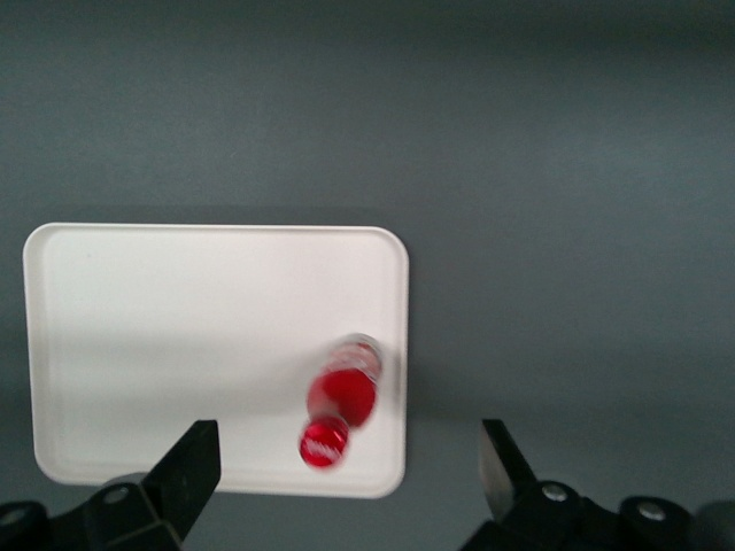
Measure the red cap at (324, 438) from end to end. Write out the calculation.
Actual span ≈ 3.1 cm
Endpoints: (324, 417), (324, 466)
Span in the image = 466 - 417 = 49 px
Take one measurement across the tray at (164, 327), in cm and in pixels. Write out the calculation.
Actual span ≈ 38.3 cm
Endpoints: (30, 357), (405, 362)
Span in the image = √((405 - 30)² + (362 - 357)²) = 375 px
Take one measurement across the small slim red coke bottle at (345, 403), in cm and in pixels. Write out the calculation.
Actual span ≈ 5.0 cm
Endpoints: (310, 386), (368, 415)
Span in the image = √((368 - 310)² + (415 - 386)²) = 65 px
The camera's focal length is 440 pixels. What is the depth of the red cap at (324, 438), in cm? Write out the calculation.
Distance = focal length × actual span / span in the image = 440 × 3.1 / 49 = 27.8 cm
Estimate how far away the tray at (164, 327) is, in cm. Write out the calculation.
Distance = focal length × actual span / span in the image = 440 × 38.3 / 375 = 44.9 cm
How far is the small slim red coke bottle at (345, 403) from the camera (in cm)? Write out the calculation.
Distance = focal length × actual span / span in the image = 440 × 5.0 / 65 = 33.8 cm
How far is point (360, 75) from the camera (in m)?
0.409
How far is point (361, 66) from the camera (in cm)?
40.8
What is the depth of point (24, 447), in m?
0.459
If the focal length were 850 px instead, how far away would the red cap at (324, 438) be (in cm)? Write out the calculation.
Distance = focal length × actual span / span in the image = 850 × 3.1 / 49 = 53.8 cm
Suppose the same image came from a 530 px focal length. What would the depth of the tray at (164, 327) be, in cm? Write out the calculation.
Distance = focal length × actual span / span in the image = 530 × 38.3 / 375 = 54.1 cm
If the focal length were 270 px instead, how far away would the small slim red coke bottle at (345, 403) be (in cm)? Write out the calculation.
Distance = focal length × actual span / span in the image = 270 × 5.0 / 65 = 20.8 cm
